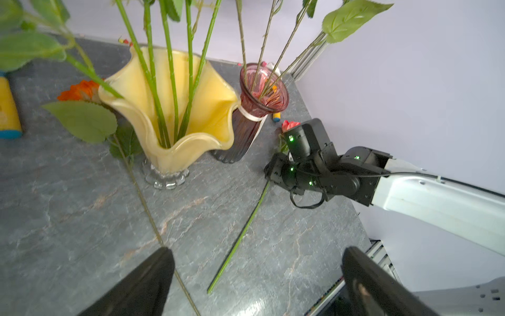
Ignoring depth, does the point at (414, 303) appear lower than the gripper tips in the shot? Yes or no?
Yes

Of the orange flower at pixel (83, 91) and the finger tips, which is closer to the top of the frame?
The orange flower at pixel (83, 91)

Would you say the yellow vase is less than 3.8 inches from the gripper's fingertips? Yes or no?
No

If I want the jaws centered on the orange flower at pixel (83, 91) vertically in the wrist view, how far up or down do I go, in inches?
Up 1.7 inches

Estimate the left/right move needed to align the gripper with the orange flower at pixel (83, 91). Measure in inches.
Left 11.6 inches

